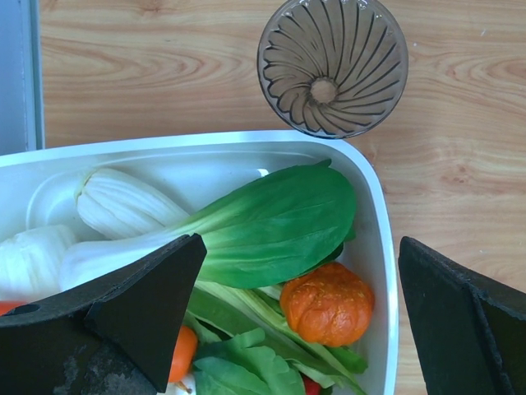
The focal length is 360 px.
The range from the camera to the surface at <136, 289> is 10 cm.
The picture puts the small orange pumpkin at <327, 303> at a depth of 28 cm.
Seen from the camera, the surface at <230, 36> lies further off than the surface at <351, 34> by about 7 cm.
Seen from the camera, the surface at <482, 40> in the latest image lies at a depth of 31 cm.
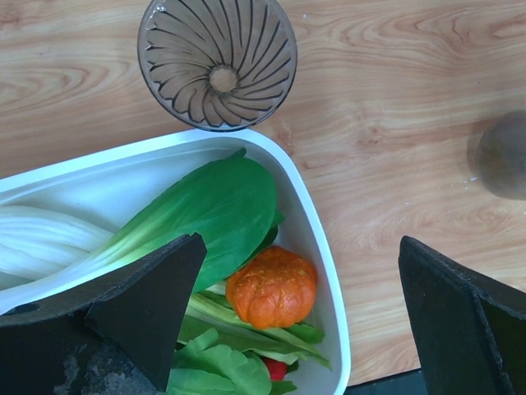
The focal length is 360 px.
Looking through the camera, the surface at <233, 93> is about 31 cm away.
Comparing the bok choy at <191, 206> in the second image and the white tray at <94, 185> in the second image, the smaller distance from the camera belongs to the bok choy.
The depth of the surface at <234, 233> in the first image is 27 cm.
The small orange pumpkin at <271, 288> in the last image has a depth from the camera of 29 cm.
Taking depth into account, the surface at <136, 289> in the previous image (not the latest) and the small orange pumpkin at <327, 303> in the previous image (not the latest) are 21 cm apart.
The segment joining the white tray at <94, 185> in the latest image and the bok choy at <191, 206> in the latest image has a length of 12 cm.
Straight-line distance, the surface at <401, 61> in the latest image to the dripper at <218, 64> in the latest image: 18 cm.
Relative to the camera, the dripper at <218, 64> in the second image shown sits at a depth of 32 cm.
